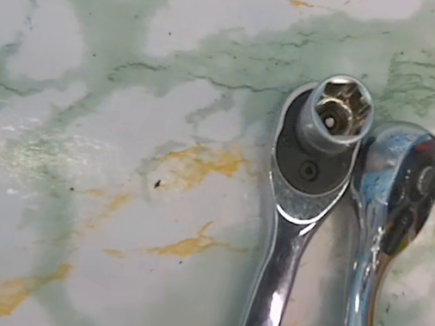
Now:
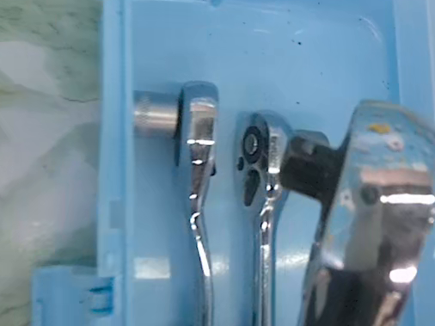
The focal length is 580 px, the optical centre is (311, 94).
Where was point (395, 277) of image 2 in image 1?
moved
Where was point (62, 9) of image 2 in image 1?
out of view
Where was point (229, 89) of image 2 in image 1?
out of view
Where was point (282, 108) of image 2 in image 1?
out of view
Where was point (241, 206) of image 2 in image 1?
out of view
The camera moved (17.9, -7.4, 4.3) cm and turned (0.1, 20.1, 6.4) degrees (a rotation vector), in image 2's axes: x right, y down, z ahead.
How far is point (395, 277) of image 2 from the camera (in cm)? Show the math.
Same point in image 1: it moved, so can't triangulate
Estimated depth ~ 7.8 cm
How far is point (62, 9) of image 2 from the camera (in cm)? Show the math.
Same point in image 1: out of view, so can't triangulate
Estimated depth ~ 22.7 cm
